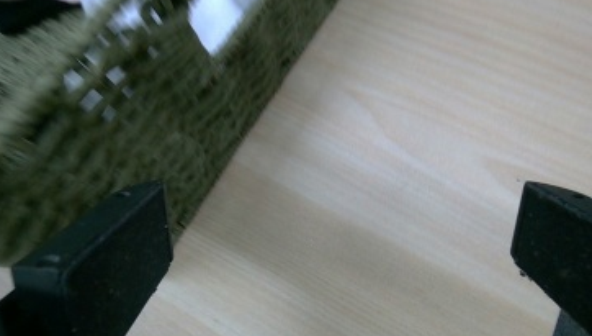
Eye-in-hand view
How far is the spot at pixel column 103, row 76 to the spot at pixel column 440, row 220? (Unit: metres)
Approximately 0.162 metres
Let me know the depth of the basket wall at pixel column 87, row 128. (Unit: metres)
Approximately 0.104 metres
